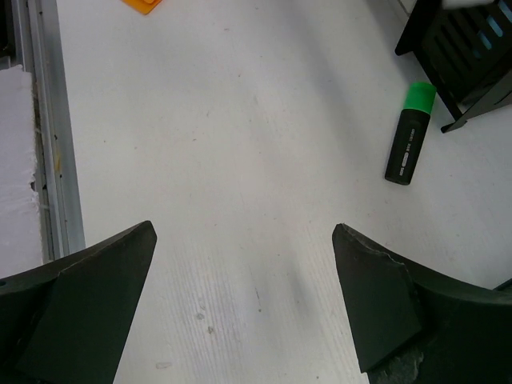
[request] How far off is the black organiser at (461, 47) from the hand's fingertips? [m] Return JSON.
[reply] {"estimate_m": 0.255}
